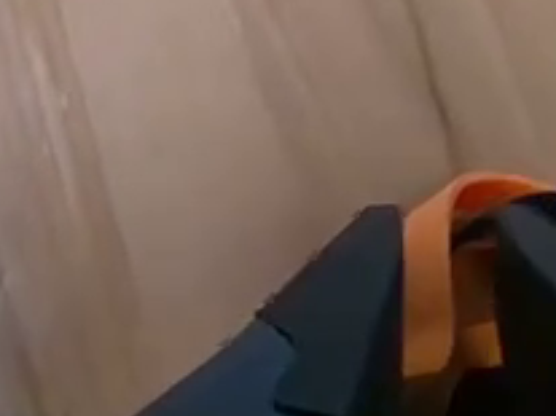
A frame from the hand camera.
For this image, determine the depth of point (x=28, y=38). 12.1 cm.
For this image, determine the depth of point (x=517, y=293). 9.4 cm.
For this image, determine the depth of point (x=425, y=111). 13.2 cm.
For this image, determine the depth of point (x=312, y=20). 12.9 cm.
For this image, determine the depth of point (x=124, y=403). 12.3 cm.
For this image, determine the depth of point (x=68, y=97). 12.2 cm.
